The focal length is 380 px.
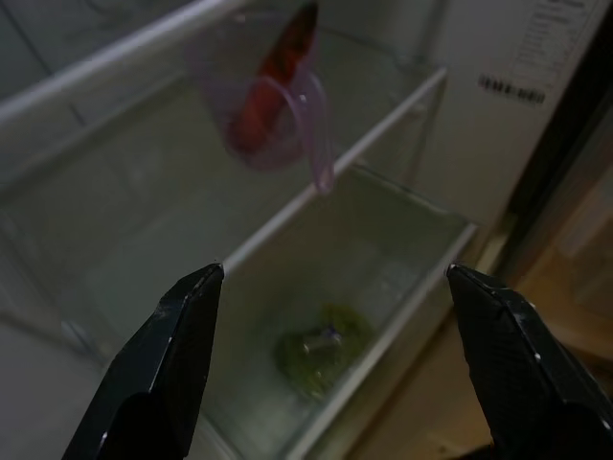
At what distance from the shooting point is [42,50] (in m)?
0.393

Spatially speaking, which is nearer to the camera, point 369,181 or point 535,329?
point 535,329

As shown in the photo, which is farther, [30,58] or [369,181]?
[369,181]

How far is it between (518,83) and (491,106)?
1.61 inches

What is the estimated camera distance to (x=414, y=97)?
429 mm

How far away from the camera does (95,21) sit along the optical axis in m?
0.413

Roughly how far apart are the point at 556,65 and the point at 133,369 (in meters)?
0.447

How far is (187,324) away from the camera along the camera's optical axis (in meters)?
0.077

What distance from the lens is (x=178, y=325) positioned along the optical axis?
7.4cm

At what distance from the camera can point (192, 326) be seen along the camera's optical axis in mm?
80

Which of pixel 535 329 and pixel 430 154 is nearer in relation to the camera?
pixel 535 329

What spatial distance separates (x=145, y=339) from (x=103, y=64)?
0.472 ft

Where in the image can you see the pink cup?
(274, 105)

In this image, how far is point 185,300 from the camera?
81mm

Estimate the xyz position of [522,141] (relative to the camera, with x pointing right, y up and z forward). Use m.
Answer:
(0.252, 0.105, 0.450)

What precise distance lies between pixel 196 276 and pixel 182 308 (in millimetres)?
16

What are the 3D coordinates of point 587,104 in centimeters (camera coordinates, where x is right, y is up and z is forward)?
(27.7, 12.4, 37.7)

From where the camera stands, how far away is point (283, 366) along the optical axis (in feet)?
2.181
